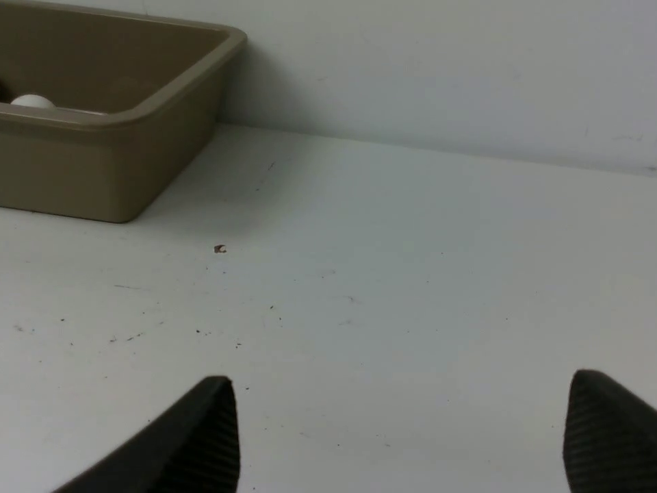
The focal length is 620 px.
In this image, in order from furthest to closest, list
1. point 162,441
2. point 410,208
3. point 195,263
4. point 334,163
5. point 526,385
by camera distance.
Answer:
1. point 334,163
2. point 410,208
3. point 195,263
4. point 526,385
5. point 162,441

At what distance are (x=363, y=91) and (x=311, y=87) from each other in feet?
0.156

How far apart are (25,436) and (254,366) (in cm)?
11.0

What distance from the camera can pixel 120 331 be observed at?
1.185 feet

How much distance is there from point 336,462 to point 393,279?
0.148 metres

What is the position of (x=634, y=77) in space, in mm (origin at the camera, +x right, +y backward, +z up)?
(260, -513, 144)

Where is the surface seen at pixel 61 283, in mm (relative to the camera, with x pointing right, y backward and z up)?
(-161, -396, -23)

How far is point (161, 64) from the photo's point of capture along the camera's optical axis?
566mm

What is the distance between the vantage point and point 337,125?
59.4cm

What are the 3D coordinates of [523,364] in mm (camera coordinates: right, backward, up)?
(111, -346, -67)

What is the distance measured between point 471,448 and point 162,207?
0.288 metres

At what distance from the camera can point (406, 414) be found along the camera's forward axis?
31.4 centimetres

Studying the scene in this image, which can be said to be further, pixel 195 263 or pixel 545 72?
pixel 545 72

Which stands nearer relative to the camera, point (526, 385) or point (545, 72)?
point (526, 385)

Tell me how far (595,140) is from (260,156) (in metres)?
0.303

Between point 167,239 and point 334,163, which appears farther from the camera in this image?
point 334,163

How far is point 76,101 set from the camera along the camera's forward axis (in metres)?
0.601

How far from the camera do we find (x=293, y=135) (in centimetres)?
59.1

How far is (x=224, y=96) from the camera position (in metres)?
0.601

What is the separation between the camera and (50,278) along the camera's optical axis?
1.311ft

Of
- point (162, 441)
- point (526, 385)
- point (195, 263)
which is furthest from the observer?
point (195, 263)

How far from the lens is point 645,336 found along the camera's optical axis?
1.211 feet

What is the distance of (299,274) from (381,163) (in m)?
0.179
